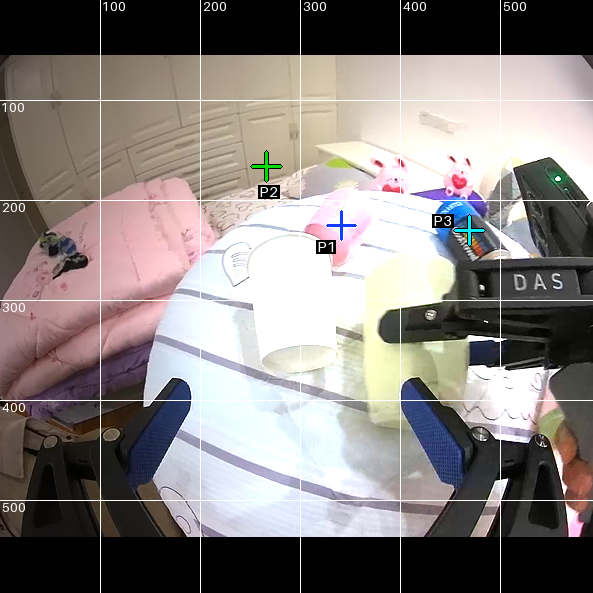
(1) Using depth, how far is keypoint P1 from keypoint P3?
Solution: 14.9 cm
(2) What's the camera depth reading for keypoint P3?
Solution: 23.0 cm
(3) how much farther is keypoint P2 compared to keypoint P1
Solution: 149.9 cm
